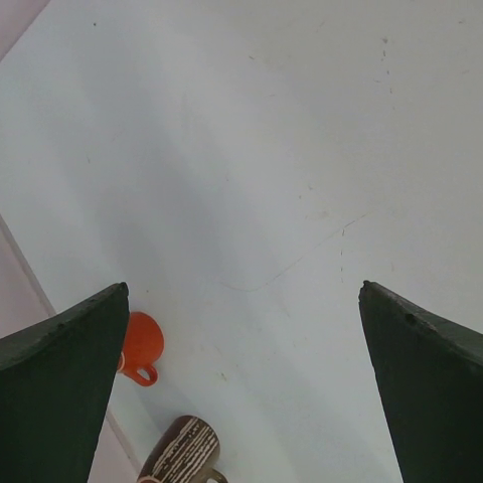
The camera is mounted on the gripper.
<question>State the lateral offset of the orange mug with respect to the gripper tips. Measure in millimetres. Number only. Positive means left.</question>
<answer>113</answer>
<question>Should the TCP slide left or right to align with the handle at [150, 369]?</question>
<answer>left</answer>
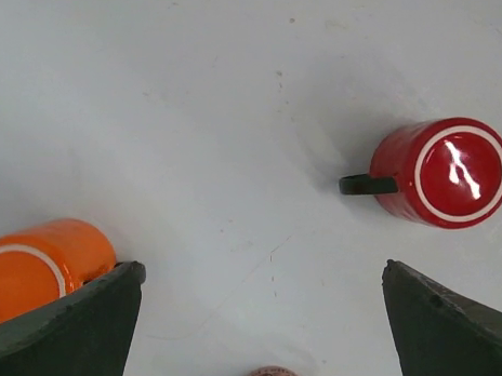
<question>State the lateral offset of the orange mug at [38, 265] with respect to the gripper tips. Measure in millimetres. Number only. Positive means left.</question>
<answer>164</answer>
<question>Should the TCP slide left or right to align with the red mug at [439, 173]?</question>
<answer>right</answer>
